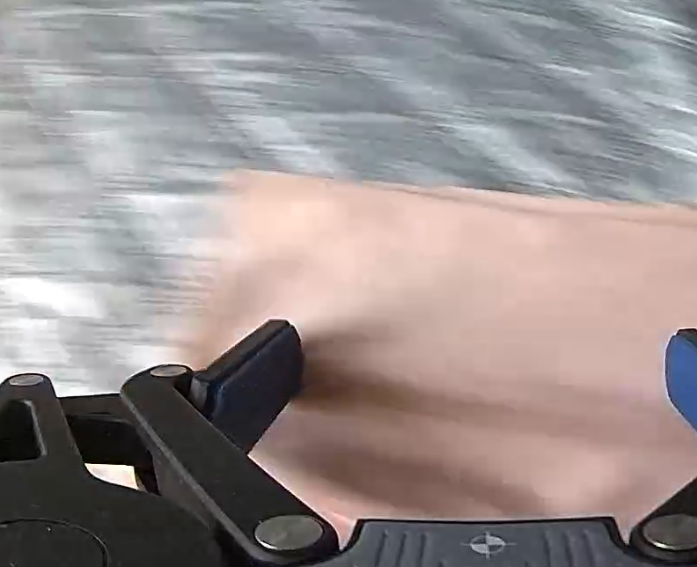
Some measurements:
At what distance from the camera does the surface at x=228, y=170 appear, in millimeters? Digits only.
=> 211
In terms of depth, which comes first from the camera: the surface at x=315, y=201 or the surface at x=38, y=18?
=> surface at x=315, y=201
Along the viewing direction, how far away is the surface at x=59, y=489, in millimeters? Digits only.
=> 75
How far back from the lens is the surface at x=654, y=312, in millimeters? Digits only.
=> 165
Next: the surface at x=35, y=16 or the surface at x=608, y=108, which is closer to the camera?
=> surface at x=608, y=108
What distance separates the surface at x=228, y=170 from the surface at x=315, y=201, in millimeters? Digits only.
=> 33
